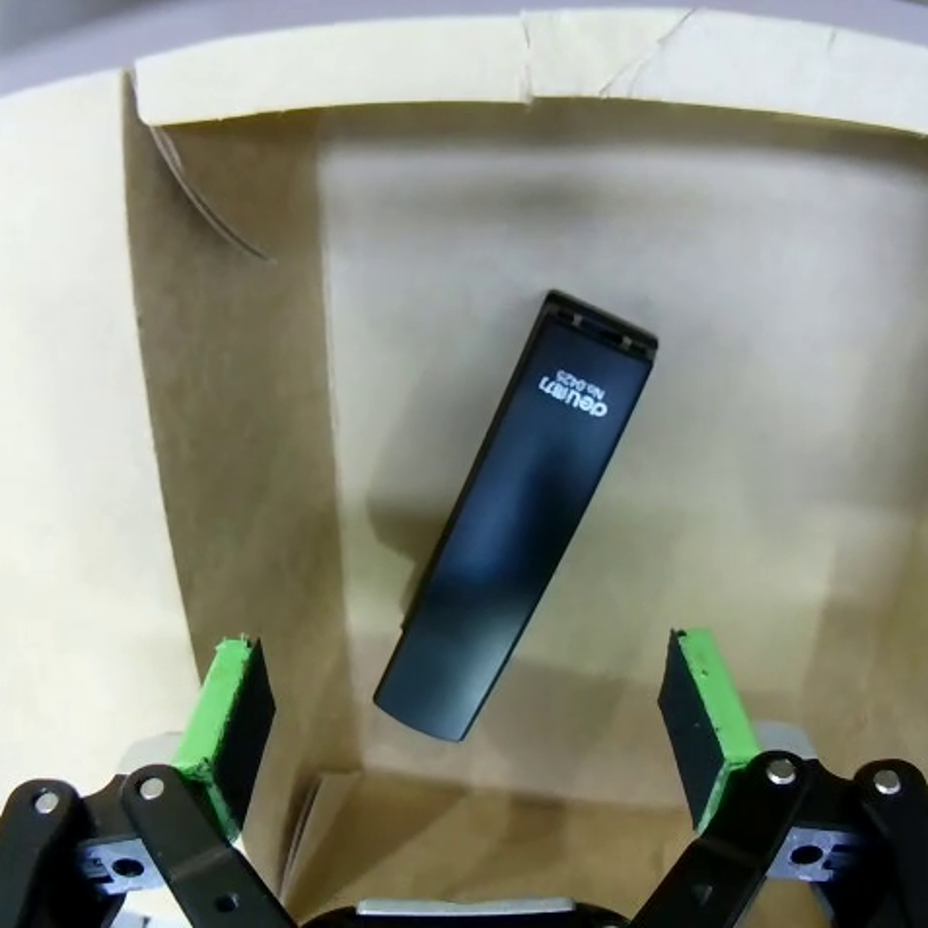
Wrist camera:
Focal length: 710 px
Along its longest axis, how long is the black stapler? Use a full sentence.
In the real world, the longest dimension of the black stapler is about 12.2 cm.
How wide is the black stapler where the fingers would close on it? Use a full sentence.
The real width of the black stapler is roughly 2.9 cm.
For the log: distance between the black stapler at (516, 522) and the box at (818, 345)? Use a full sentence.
Measured point to point, the black stapler and the box are 9.8 cm apart.
